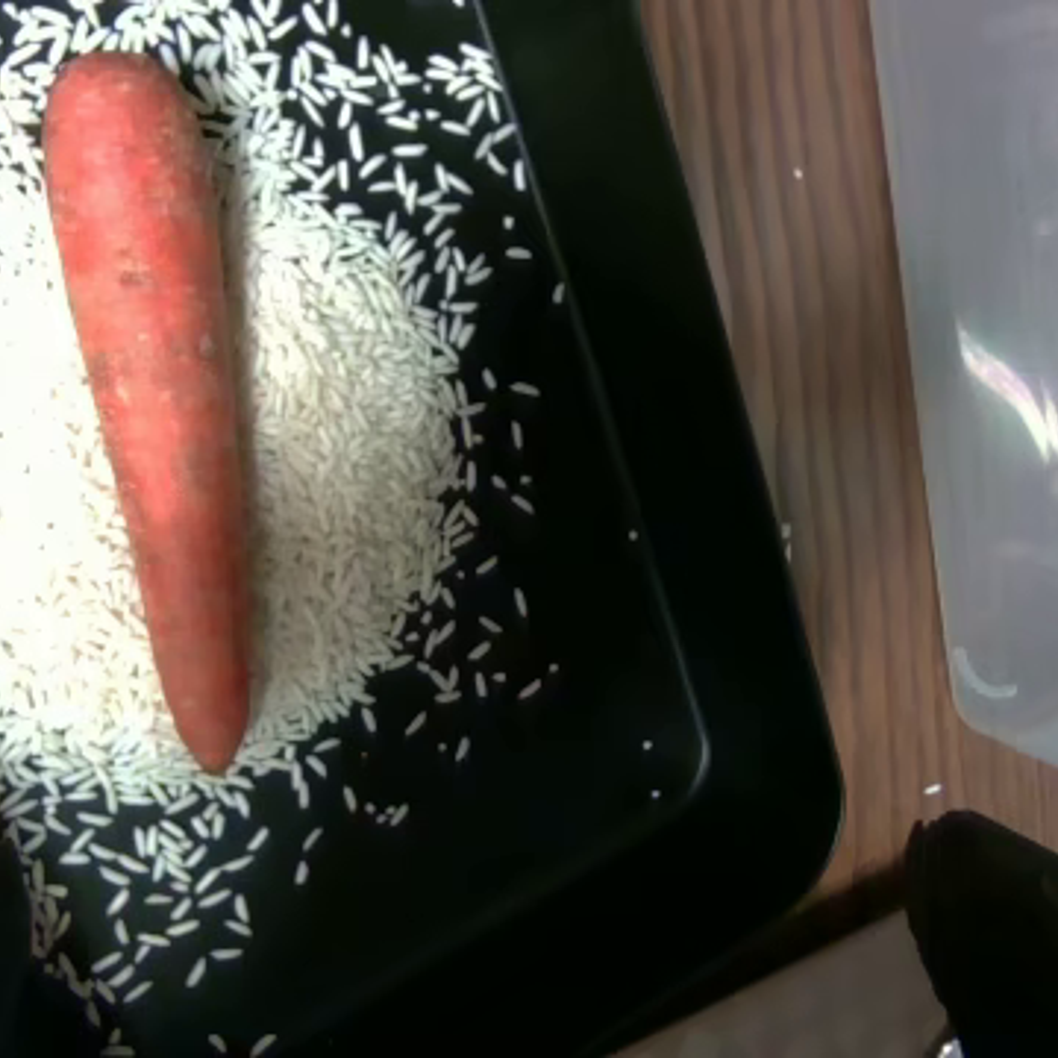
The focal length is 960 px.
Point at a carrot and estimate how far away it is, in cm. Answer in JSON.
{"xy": [130, 160], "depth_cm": 15.6}
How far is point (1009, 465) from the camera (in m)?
0.246
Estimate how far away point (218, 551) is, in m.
0.181
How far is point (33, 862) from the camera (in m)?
0.194
